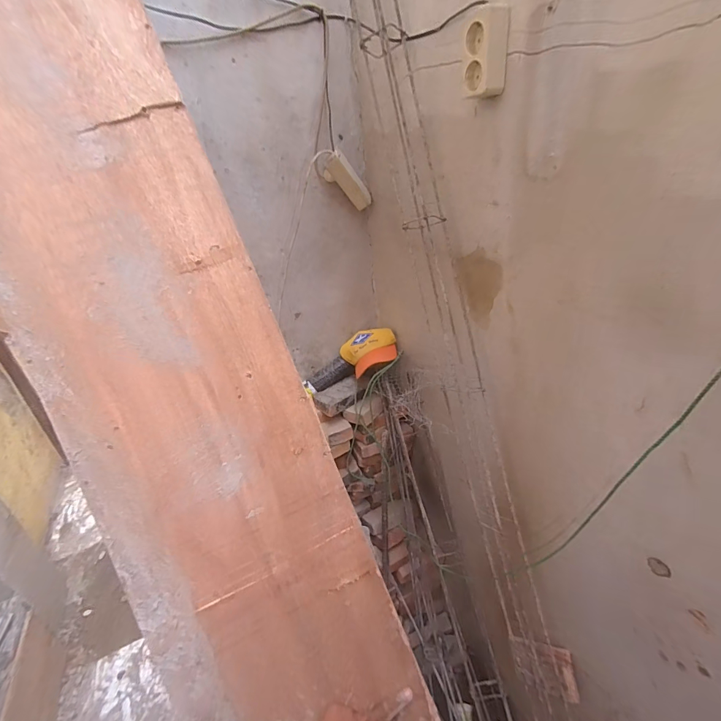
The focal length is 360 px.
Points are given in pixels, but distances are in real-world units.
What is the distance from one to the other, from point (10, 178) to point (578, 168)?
768mm

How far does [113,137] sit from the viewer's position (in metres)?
0.506

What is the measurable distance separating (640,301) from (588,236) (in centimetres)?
11.9

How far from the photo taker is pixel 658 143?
0.429 m

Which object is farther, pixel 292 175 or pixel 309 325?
pixel 309 325

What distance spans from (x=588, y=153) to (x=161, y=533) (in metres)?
0.782

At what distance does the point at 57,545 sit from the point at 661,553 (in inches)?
109.94

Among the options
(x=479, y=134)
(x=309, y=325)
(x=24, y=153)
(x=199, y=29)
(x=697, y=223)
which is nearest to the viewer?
(x=697, y=223)

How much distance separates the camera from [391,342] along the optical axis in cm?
114.0

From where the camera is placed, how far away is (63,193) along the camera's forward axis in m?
0.485

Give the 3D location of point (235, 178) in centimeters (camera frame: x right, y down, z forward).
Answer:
(-30.7, -44.8, 89.3)

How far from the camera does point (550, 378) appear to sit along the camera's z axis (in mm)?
671

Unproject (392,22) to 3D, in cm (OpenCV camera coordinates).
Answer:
(6.4, -67.3, 72.3)

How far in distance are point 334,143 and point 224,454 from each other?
0.859 meters

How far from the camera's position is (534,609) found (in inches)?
32.23

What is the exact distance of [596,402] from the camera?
602mm

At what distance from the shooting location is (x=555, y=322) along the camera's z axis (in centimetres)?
62.6

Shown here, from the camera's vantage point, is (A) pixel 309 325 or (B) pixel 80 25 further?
(A) pixel 309 325

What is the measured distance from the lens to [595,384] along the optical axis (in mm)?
596

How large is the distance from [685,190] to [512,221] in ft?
0.834

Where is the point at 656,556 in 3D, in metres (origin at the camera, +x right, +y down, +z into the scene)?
(0.478, 0.316, 0.585)

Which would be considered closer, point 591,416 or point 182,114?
point 182,114

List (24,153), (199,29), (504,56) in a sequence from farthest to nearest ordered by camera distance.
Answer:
(199,29) → (504,56) → (24,153)
